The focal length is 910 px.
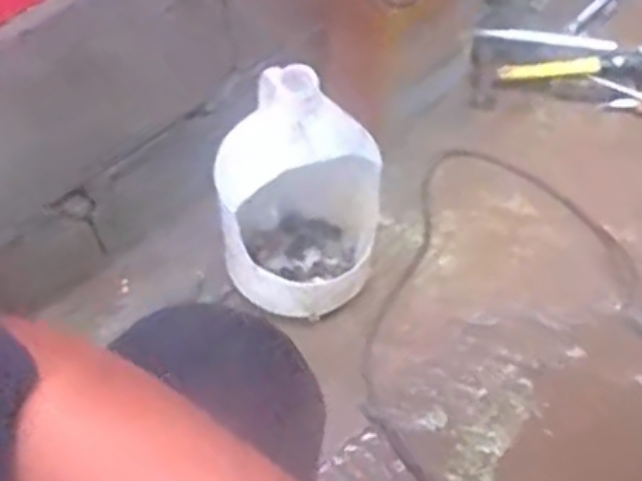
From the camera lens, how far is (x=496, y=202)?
3.505 ft

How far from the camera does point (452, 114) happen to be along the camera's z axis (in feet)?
3.696

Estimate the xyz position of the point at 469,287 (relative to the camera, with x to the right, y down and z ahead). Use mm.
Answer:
(164, 52, 1001)

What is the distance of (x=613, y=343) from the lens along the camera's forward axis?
95.4 cm

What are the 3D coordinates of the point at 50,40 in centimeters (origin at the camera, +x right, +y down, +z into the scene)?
(-23.9, -17.6, 80.2)

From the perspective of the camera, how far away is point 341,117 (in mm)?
801

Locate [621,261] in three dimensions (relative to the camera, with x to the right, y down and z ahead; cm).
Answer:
(33.5, 2.3, 101.6)

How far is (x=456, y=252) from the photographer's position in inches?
40.40

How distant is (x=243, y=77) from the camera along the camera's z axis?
0.998 metres

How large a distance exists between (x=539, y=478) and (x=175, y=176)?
504mm

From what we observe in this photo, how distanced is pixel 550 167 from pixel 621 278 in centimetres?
17.3

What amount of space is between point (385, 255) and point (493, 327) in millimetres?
146

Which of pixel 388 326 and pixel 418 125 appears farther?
pixel 418 125

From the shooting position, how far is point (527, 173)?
1.102m

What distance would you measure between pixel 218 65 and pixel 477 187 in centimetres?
34.0

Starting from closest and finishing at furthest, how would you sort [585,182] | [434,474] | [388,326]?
[434,474]
[388,326]
[585,182]

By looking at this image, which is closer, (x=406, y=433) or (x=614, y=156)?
(x=406, y=433)

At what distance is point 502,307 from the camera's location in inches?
38.65

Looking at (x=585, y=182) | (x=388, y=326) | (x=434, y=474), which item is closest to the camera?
(x=434, y=474)

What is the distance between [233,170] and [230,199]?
0.100ft

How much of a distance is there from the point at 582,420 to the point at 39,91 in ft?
2.005

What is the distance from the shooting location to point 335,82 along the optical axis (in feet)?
3.438
